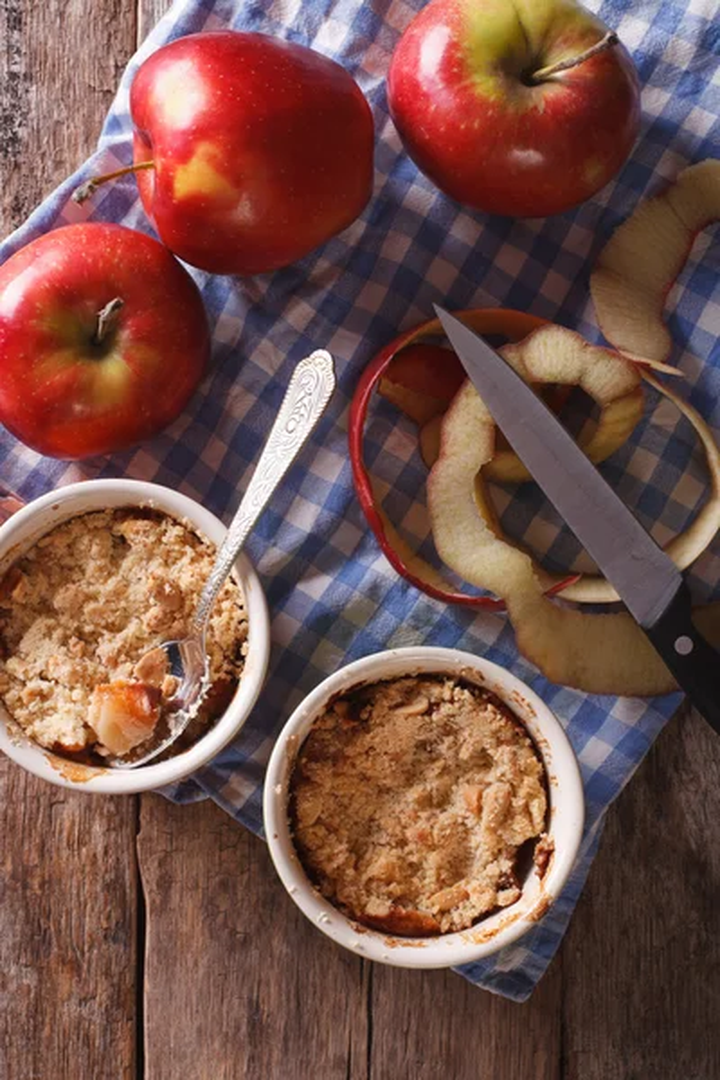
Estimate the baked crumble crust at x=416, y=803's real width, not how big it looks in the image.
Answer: That'd be about 7.6 cm.
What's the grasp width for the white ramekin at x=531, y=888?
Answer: 9.3 cm or so.
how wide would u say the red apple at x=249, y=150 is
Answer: Probably around 7.5 cm.
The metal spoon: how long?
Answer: It's about 13.3 cm long.
